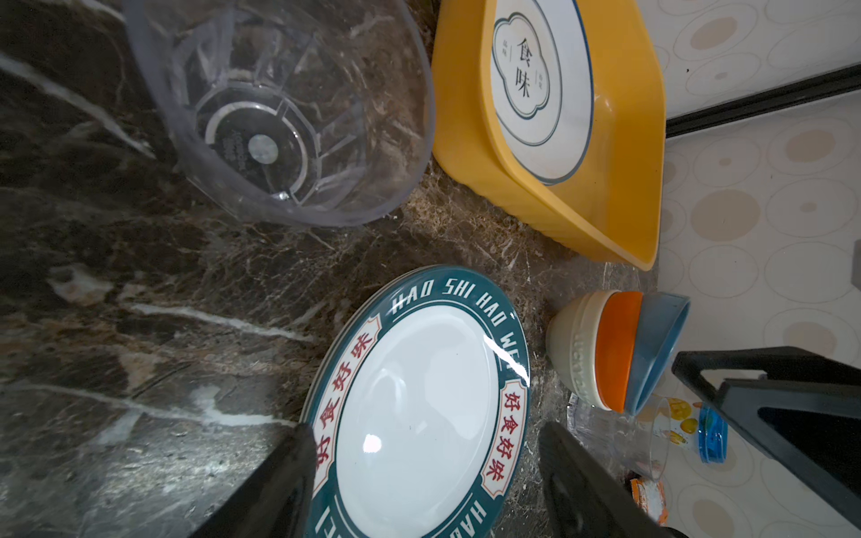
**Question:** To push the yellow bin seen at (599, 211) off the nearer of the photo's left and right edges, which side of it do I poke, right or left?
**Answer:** left

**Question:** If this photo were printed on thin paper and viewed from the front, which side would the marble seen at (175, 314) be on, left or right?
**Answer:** left

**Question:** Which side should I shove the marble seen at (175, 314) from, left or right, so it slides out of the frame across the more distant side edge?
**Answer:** left

